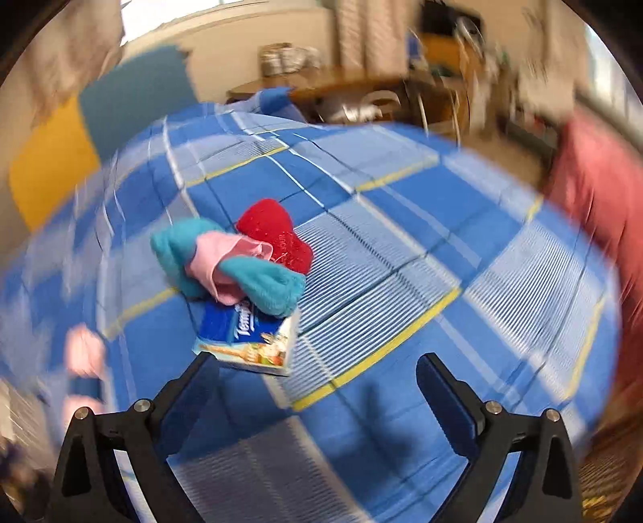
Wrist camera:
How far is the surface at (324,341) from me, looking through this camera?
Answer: approximately 0.185 m
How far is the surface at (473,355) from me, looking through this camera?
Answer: approximately 0.158 m
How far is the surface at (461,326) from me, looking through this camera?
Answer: approximately 0.174 m
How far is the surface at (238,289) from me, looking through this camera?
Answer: approximately 0.172 m
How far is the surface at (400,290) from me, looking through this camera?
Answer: approximately 0.200 m
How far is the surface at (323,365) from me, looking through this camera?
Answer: approximately 0.174 m
